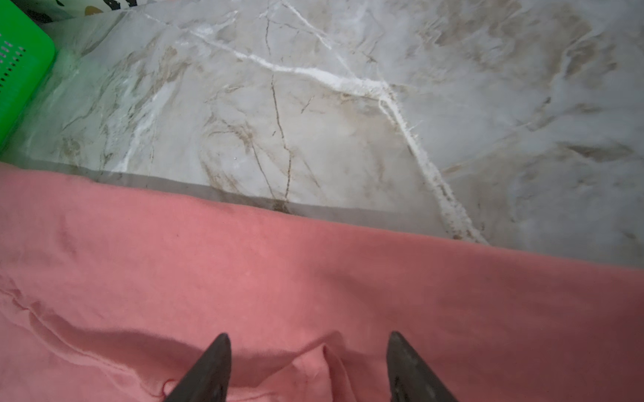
distance from camera to the coral cloth seen at (304, 276), in centimetres?
14.2 centimeters.

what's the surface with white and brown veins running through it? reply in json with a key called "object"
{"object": "grey marble-look surface"}

Would you say the point at (172, 105) is behind the point at (363, 1), depth-wise, from the camera's view?
Yes.

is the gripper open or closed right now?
it's open

Find the distance between the point at (130, 12) and the coral cloth seen at (304, 276). (in centimetres)
38.6 centimeters.

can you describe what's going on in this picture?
a pinkish coral cloth is spread over a grey marble-look surface with white and brown veins, and it's bunched up a bit near the bottom. two dark gripper fingertips reach in from the bottom edge, on either side of a raised fold. part of something bright green pokes in at the top left, with a bit of a black and white patterned thing next to it.

